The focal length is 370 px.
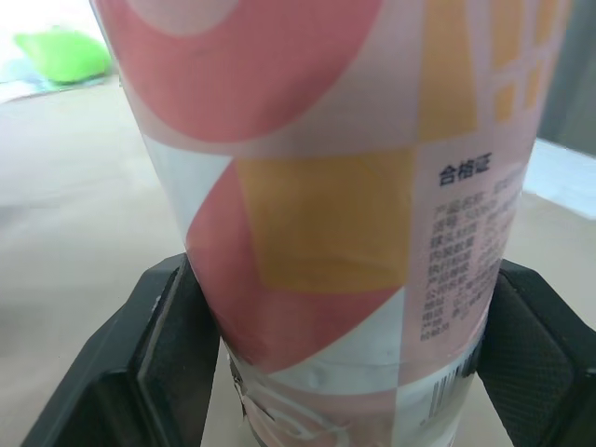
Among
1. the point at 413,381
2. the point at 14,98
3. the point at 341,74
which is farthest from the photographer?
the point at 14,98

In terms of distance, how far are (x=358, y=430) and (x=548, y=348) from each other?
3.5cm

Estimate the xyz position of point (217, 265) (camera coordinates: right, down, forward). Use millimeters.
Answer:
(-13, 6, 58)

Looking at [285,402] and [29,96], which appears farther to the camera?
[29,96]

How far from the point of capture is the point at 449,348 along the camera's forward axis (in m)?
0.062

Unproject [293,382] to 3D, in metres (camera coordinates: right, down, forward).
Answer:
(-0.001, 0.027, 0.062)

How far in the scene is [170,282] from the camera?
0.229 ft

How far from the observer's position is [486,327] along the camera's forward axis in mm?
76

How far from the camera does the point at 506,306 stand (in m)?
0.070

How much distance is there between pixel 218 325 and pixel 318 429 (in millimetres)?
27

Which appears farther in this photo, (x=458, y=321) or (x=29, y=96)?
(x=29, y=96)

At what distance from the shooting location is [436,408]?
0.067 meters

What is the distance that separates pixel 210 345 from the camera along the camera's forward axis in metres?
0.078

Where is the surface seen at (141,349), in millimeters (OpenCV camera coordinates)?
(-25, 20, 57)

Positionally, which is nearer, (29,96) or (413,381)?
(413,381)

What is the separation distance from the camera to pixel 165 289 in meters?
0.068

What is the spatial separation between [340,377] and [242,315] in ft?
0.062

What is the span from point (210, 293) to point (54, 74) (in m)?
0.533

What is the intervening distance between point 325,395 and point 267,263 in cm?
2.6

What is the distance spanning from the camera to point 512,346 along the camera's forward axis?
69 millimetres

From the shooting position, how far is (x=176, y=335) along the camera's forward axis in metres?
0.063

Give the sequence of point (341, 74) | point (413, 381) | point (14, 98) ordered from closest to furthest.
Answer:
point (341, 74), point (413, 381), point (14, 98)

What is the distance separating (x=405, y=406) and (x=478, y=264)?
0.028 meters
